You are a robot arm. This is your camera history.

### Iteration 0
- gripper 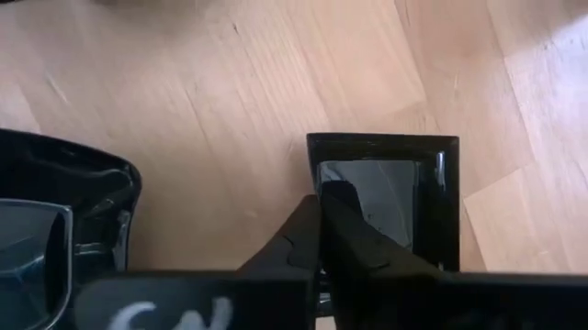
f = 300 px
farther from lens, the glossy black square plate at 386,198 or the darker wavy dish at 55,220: the glossy black square plate
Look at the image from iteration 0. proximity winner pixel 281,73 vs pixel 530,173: pixel 281,73

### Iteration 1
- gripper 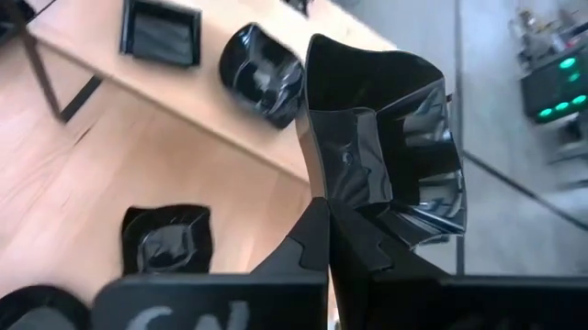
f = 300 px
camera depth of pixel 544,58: 112.9in
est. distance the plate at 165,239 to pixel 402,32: 92.2in
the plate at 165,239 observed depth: 12.1in

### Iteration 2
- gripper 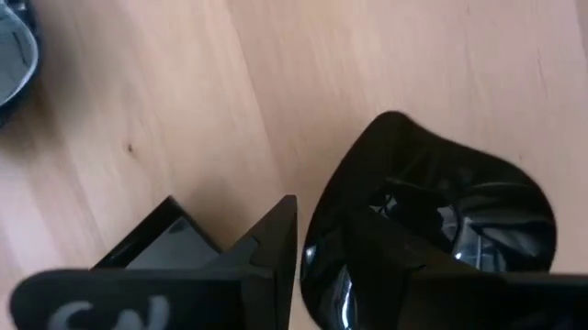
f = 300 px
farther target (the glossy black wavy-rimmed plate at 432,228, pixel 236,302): the glossy black wavy-rimmed plate at 432,228
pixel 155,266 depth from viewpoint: 5.5in

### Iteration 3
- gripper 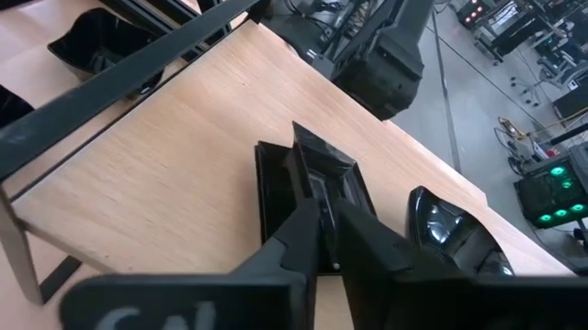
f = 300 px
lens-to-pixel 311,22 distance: 83.5in
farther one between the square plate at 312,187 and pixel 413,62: pixel 413,62
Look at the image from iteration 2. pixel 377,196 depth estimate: 4.1in

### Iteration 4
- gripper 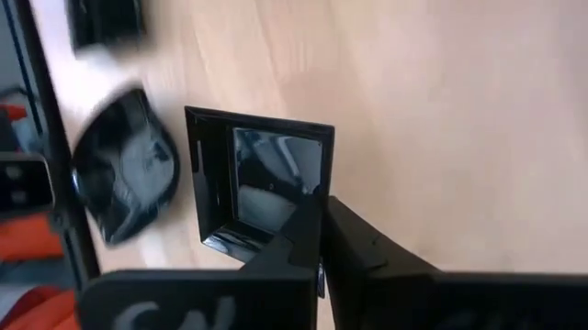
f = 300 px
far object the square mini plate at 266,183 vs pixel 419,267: the square mini plate at 266,183
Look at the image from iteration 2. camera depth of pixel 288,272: 3.0in

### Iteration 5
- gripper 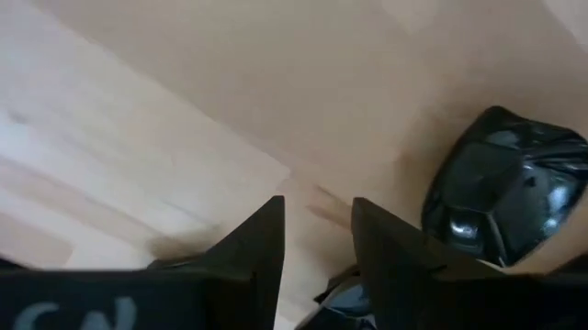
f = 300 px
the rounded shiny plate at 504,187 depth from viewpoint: 5.8in
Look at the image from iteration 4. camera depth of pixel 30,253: 20.9in
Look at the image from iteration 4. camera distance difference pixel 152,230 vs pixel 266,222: 3.5in
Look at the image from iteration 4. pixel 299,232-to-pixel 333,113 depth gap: 4.0in
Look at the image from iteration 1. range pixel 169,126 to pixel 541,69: 136.2in
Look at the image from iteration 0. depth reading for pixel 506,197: 5.4in
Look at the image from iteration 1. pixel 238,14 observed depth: 12.4in
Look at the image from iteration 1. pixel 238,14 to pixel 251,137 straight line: 5.5in
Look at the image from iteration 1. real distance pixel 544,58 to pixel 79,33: 150.8in
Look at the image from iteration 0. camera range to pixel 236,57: 4.3in
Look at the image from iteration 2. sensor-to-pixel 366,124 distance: 5.3in
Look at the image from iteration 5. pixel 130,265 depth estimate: 8.4in
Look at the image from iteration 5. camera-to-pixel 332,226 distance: 7.2in
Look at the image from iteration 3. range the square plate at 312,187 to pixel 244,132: 2.3in
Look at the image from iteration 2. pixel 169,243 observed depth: 5.4in
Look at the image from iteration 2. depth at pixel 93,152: 5.6in
